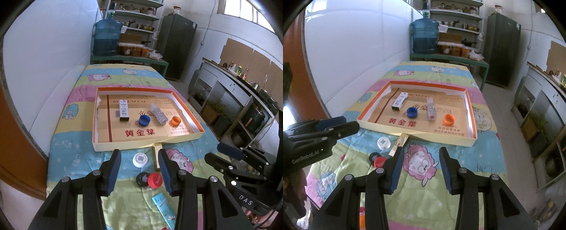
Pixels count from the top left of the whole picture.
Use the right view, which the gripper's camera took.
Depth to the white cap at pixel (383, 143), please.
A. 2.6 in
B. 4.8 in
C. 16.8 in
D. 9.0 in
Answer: D.
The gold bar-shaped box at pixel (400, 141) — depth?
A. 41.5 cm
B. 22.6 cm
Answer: B.
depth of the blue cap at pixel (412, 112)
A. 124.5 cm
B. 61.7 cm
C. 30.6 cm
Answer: C.
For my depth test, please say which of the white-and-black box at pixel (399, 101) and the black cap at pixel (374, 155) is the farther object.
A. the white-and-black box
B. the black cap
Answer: A.
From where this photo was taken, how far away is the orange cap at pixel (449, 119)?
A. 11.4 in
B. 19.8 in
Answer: A.
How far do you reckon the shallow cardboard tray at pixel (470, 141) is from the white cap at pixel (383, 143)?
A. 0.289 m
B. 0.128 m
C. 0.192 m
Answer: C.
